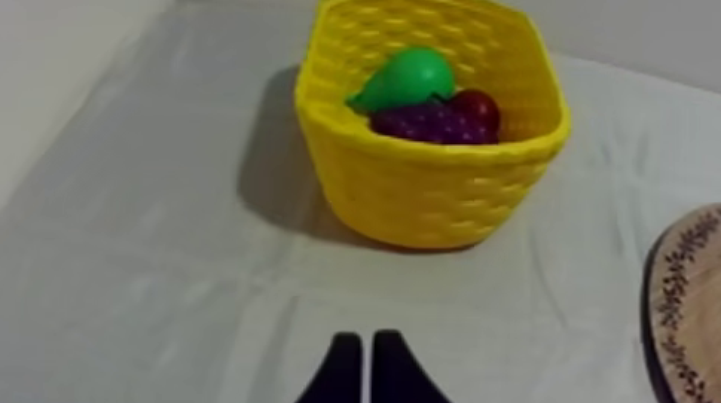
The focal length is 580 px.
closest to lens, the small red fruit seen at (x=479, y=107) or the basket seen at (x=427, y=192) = The basket.
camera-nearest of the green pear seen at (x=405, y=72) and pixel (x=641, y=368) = Pixel (x=641, y=368).
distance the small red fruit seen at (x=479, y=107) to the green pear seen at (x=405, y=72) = 72 millimetres.
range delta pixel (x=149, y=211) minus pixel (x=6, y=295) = 68 millimetres.
